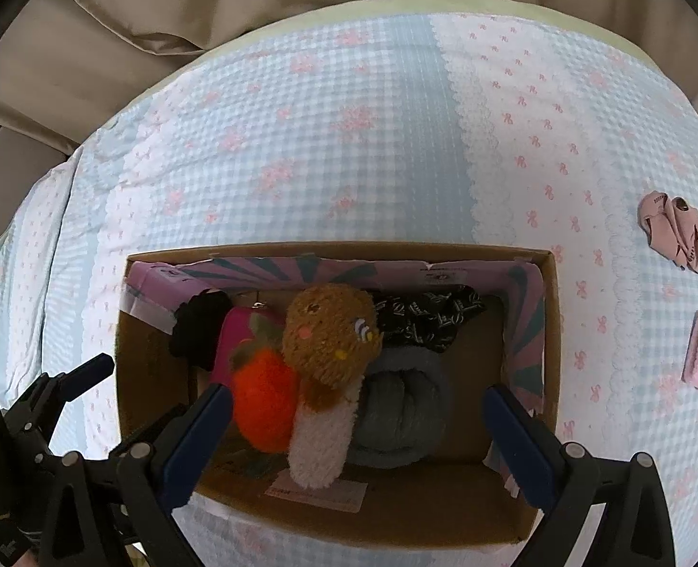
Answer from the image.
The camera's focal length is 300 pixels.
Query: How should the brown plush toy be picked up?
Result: Gently squeeze its soft body and lift.
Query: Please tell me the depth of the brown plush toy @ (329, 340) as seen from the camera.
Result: The brown plush toy @ (329, 340) sits about 15.5 cm away.
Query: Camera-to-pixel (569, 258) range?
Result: Roughly 20.6 cm from the viewpoint.
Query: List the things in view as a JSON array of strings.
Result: ["cardboard box", "brown plush toy", "orange fuzzy item", "rolled grey fabric", "black patterned fabric", "black fuzzy item", "magenta item", "pink fabric item", "patterned bed cover", "brown curtain", "black and blue gripper arms"]
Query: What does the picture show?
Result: A robot's gripper arms reach toward an open cardboard box of plush toys and soft fabric items on a bed with a checked, floral cover.
